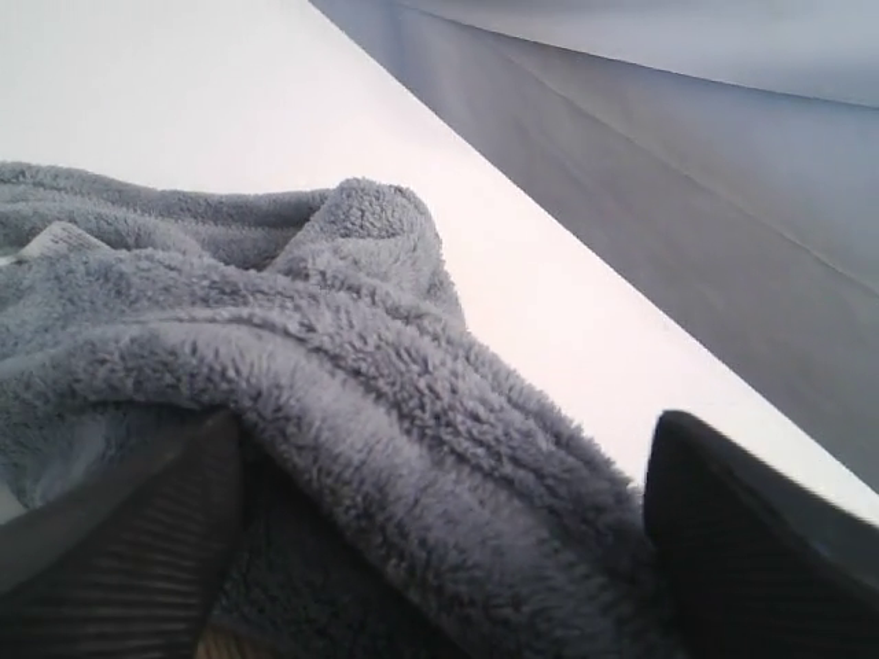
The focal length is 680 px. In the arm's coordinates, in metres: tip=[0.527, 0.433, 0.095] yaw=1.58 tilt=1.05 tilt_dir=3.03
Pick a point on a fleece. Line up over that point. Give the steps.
Fleece: pixel (345, 371)
Spot straight below the gripper: (356, 644)
Gap right in the image ≈ -0.020 m
Gap up in the image ≈ 0.024 m
Image right, in the arm's axes = (cos(yaw), sin(yaw)) = (cos(1.58), sin(1.58)) = (-0.009, 1.000)
Image up, in the arm's axes = (-sin(yaw), cos(yaw)) = (-1.000, -0.009)
Move = gap right · image right + gap up · image up = -0.020 · (-0.009, 1.000) + 0.024 · (-1.000, -0.009) = (-0.024, -0.020) m
Goal = tip + move = (0.527, 0.433) + (-0.024, -0.020) = (0.503, 0.413) m
Distance to move = √((-0.024)² + (-0.020)²) = 0.031 m
Lined up before moving (within 0.02 m)? 0.031 ≥ 0.02, so no
